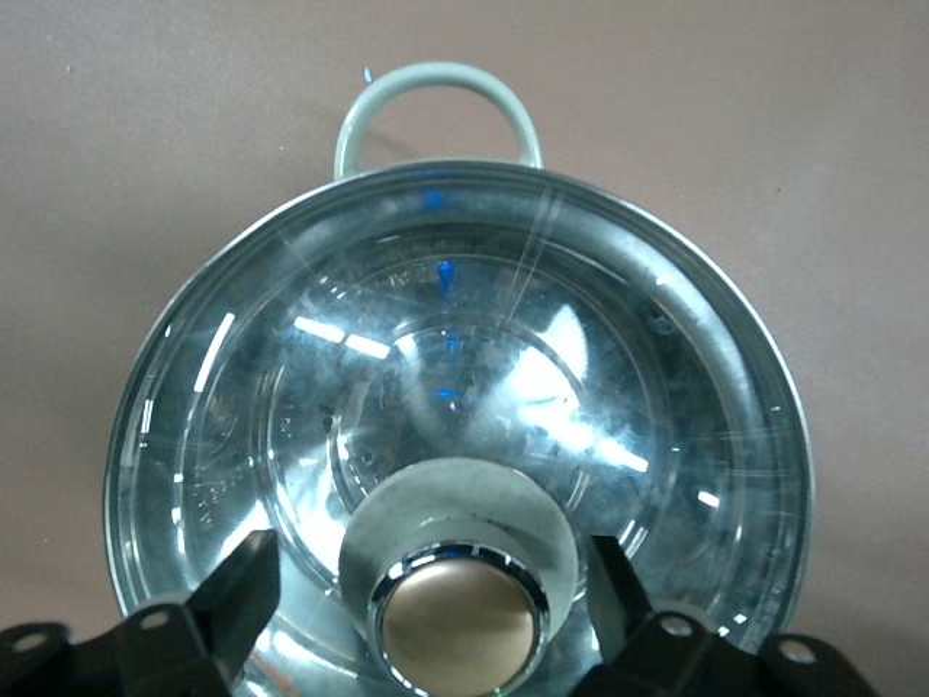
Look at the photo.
How much should the hand move in the plane normal to the approach direction to point right at the lid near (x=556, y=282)?
1) 4.5cm to the left, 8.5cm down
2) 4.5cm to the right, 8.5cm up
3) 4.5cm to the left, 8.5cm up
4) 4.5cm to the right, 8.5cm down
2)
You're looking through the wrist camera. How would you move to aim straight at the pale loop handle?
1) 0.7cm to the left, 15.2cm up
2) 0.7cm to the left, 15.2cm down
1)
Teleop check — nudging the hand 4cm forward, would it still be short of the lid?
1) No
2) Yes
2)
Still short of the pale loop handle after the jaws advance 6cm straight ahead?
1) No
2) Yes
1)
